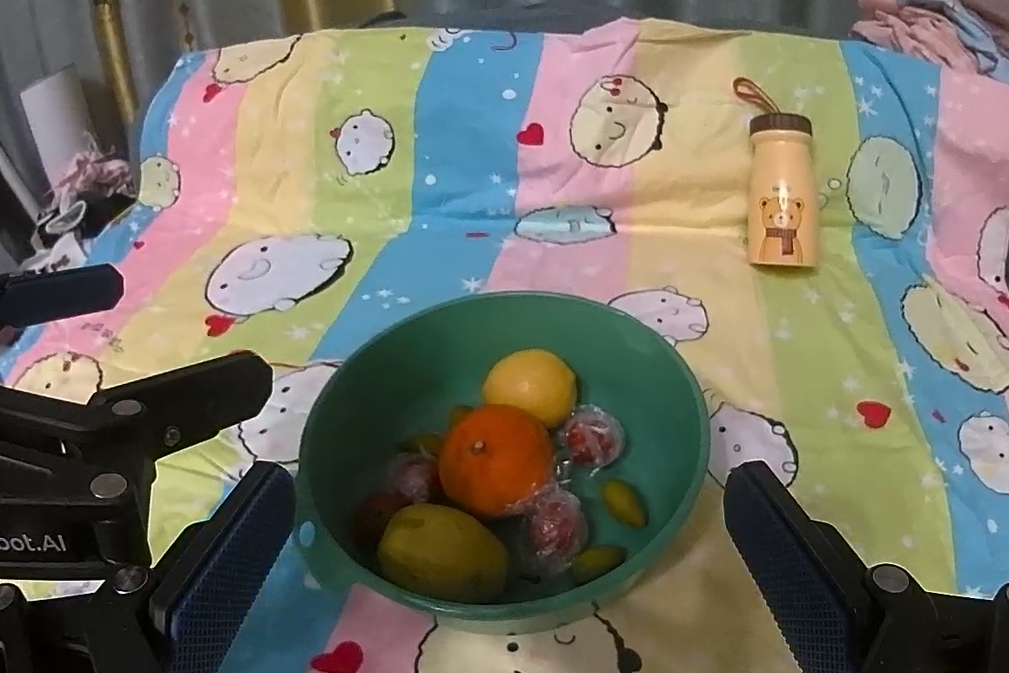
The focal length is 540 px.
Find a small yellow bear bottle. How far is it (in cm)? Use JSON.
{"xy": [780, 192], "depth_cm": 42.3}
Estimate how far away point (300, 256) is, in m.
0.538
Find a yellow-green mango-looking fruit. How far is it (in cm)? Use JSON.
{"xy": [440, 551], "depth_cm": 23.0}
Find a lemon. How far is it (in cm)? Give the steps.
Position in the image: (530, 386)
Edge pixels: (491, 367), (577, 401)
Span in pixels = √((577 - 491)² + (401 - 367)²) = 92 px
Real span ≈ 5.7 cm
Depth = focal length · real span / span in pixels = 540 · 5.7 / 92 = 33.5 cm
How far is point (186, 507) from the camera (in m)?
0.303
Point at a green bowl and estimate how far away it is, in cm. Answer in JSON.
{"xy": [656, 380], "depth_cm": 29.7}
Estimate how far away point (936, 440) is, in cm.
29.5
